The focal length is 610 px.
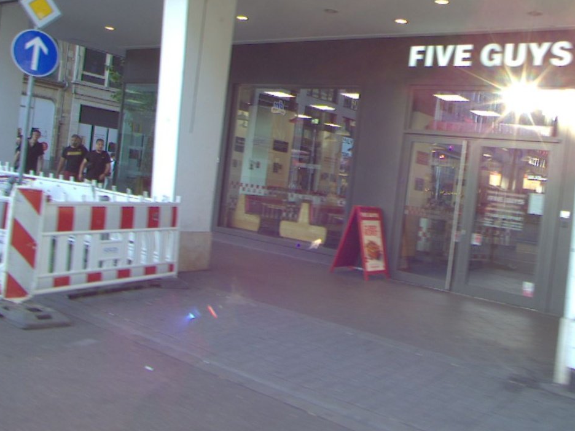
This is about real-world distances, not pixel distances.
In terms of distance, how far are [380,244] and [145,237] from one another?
393cm

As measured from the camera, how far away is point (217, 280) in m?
8.53

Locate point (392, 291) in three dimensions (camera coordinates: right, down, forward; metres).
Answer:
(1.60, 1.10, 9.09)

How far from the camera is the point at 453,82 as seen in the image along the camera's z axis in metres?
9.63

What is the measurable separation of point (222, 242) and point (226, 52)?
4824 millimetres

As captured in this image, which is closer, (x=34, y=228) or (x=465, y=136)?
(x=34, y=228)

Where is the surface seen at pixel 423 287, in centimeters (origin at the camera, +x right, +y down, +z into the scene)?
(224, 113, 974)

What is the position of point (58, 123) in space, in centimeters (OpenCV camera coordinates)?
(-1364, -540, 3881)

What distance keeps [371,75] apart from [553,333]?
218 inches

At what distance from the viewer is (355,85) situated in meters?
11.0

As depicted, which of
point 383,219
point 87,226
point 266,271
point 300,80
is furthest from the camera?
point 300,80

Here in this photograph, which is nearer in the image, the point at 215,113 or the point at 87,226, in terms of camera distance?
the point at 87,226

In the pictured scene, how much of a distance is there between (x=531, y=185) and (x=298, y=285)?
2002 cm

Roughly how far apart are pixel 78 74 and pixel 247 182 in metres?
26.1

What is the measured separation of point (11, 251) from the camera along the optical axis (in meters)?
6.03

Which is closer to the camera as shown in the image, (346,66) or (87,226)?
(87,226)

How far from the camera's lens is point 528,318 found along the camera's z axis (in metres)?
8.05

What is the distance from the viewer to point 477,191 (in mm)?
9341

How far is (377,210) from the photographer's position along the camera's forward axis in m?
10.4

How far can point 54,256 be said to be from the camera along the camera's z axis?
837 centimetres

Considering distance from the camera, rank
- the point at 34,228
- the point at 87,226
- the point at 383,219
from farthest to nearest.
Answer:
1. the point at 383,219
2. the point at 87,226
3. the point at 34,228

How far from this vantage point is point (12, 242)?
602 cm

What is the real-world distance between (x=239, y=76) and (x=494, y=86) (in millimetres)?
5778
